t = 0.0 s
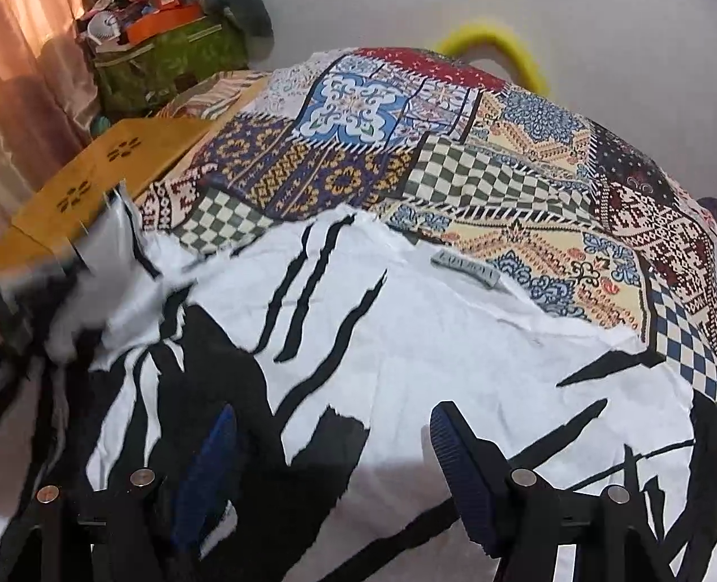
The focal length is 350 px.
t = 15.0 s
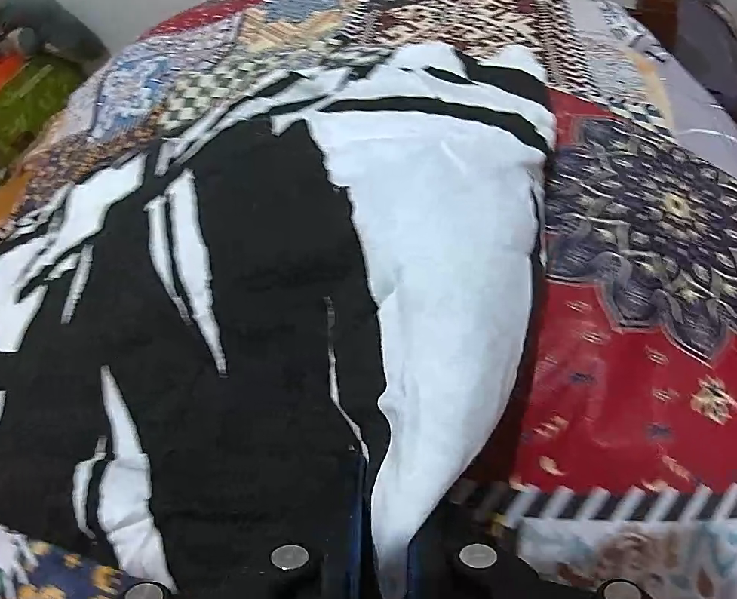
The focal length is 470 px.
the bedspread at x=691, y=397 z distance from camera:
0.105 m
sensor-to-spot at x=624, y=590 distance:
0.058 m
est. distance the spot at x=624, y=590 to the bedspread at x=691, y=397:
0.070 m
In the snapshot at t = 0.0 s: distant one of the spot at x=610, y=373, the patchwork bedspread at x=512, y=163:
The patchwork bedspread at x=512, y=163
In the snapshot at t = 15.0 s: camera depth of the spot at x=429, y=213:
0.135 m
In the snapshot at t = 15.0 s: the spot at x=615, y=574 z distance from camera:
0.097 m
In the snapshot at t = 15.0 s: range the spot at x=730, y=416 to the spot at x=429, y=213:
0.106 m
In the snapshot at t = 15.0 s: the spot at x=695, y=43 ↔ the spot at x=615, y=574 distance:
1.296 m
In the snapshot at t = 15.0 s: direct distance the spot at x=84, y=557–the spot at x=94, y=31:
1.752 m
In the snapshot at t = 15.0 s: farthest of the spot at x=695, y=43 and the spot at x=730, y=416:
The spot at x=695, y=43
